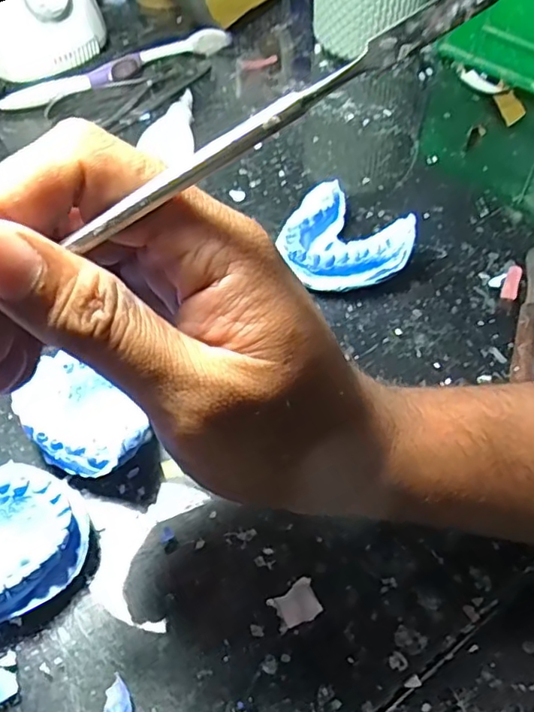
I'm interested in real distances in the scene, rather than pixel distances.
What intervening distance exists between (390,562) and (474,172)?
27.3 centimetres

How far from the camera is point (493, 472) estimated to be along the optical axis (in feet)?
0.616

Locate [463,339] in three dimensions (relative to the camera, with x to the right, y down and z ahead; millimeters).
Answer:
(102, -8, 318)

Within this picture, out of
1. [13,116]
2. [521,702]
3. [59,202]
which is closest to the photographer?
[59,202]

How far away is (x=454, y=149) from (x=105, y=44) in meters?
0.297

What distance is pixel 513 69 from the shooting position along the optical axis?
1.510 ft

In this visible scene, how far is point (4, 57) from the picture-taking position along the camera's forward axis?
1.514 ft

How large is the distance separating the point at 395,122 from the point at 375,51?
1.064 ft

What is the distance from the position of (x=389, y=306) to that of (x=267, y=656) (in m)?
0.191

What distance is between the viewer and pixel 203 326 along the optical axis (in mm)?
155

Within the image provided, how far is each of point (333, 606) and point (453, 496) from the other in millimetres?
76

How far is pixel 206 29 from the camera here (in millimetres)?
505

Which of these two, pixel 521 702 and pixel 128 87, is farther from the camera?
pixel 128 87

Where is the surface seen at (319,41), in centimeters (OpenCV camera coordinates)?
(4.1, -24.6, 49.5)

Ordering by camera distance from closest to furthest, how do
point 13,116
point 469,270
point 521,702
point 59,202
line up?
point 59,202, point 521,702, point 469,270, point 13,116

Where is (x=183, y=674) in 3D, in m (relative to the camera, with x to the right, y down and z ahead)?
(-0.031, 0.120, 0.216)

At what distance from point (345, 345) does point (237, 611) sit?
0.477ft

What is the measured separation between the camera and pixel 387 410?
7.33 inches

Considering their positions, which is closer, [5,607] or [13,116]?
[5,607]

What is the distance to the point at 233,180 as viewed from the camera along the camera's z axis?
406 millimetres

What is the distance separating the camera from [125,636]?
22.3 centimetres

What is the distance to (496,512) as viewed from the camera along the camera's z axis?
0.195 m

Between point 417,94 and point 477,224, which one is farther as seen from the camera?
point 417,94
